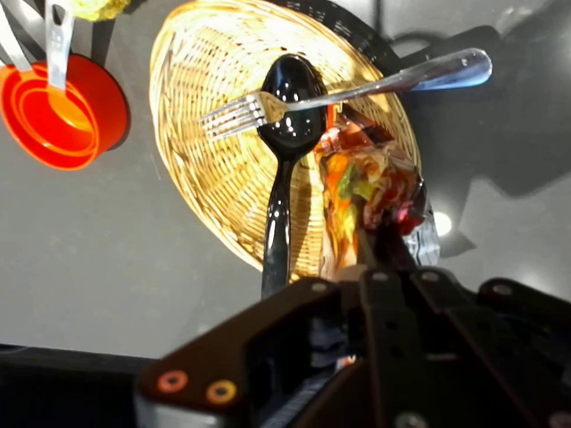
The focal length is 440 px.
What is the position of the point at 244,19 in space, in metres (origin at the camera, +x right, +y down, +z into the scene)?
(-0.027, -0.128, 0.290)

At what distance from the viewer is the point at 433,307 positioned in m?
0.11

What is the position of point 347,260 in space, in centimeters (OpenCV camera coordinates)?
(2.4, 1.8, 16.5)

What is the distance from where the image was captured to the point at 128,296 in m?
0.54

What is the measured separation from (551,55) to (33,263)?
57.5 cm

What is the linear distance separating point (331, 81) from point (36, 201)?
1.183 feet

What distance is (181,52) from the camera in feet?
0.97

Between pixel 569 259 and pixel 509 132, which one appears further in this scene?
pixel 569 259

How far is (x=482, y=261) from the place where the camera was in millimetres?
378

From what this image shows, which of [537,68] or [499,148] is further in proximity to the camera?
[499,148]

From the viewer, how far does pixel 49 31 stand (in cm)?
31.1

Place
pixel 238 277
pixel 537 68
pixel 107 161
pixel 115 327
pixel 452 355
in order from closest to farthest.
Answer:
pixel 452 355 < pixel 537 68 < pixel 107 161 < pixel 238 277 < pixel 115 327

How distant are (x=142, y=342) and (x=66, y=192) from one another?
0.23 m

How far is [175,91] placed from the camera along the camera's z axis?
314 mm

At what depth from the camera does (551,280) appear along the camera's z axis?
37.0cm

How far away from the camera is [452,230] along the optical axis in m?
0.37

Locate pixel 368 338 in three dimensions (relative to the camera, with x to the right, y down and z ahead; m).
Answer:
(0.018, 0.027, 0.092)

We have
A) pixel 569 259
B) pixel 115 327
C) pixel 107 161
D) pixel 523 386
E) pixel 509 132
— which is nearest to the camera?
pixel 523 386

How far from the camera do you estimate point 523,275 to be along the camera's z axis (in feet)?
1.23

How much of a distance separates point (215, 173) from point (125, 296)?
0.863ft

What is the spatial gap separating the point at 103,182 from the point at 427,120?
316 millimetres

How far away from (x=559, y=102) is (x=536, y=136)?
2.7 centimetres

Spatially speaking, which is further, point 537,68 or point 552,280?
point 552,280
